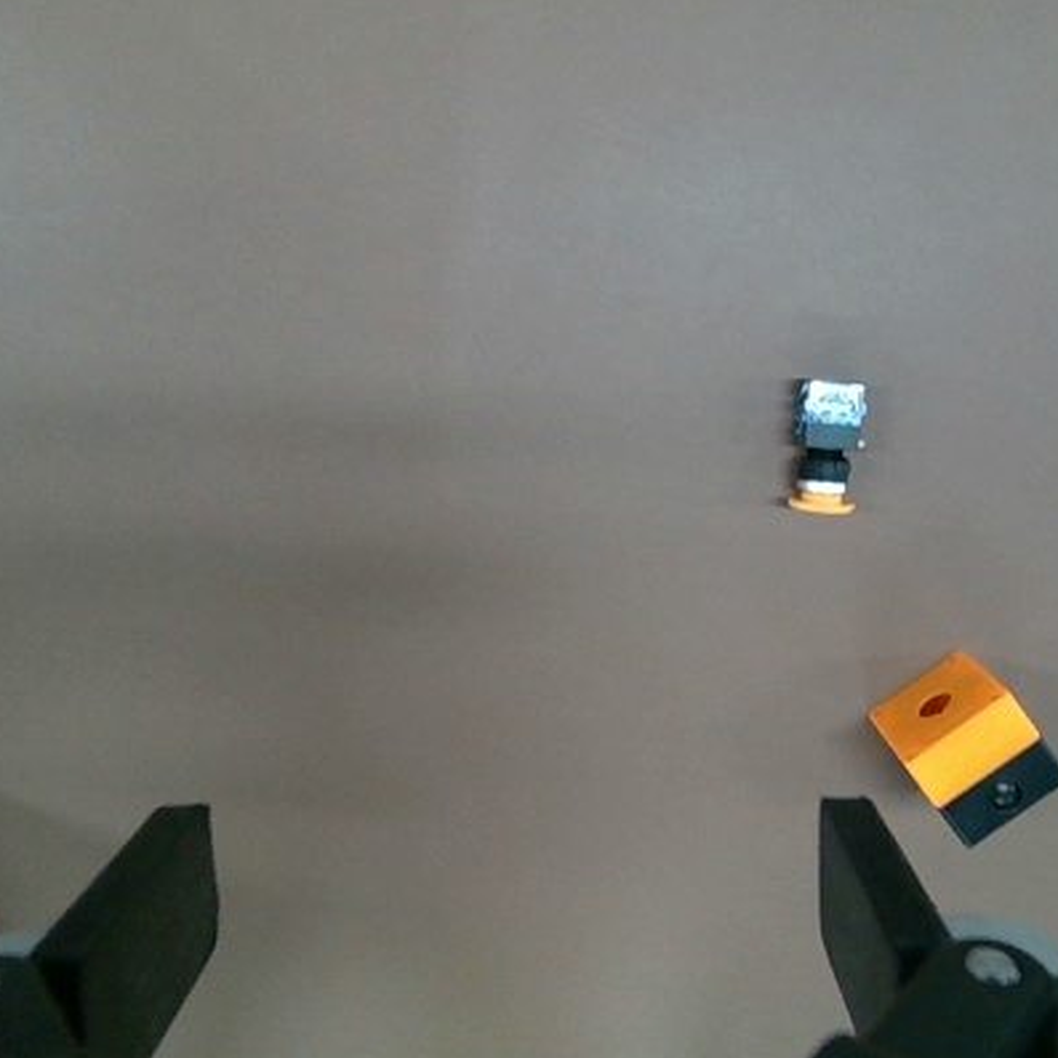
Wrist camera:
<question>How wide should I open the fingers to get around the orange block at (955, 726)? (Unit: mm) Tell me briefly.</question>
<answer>roughly 70mm</answer>
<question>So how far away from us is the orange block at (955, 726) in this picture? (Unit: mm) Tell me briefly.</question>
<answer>It's 572mm away.</answer>
